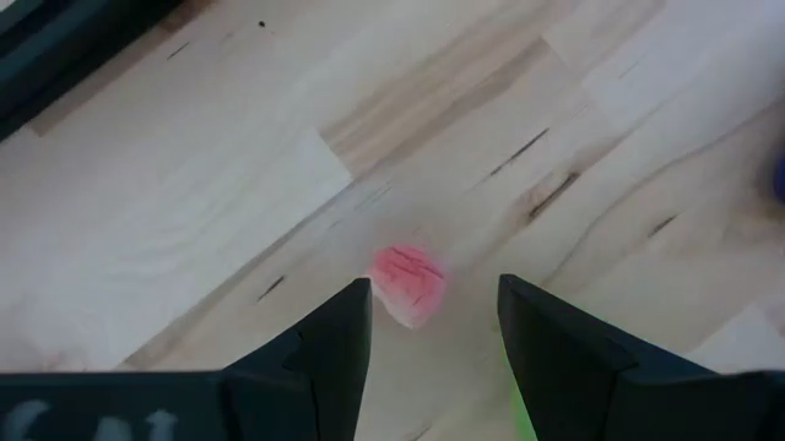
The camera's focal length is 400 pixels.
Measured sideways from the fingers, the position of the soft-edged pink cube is 7 millimetres to the left.
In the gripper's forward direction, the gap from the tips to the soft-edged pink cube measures 30 millimetres.
